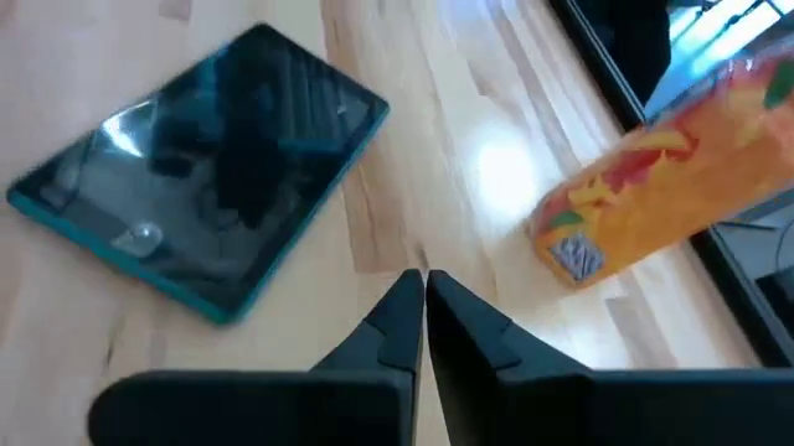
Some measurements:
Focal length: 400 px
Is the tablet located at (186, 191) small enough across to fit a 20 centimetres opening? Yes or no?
Yes
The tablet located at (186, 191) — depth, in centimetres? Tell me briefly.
The camera is separated from the tablet located at (186, 191) by 20.0 centimetres.
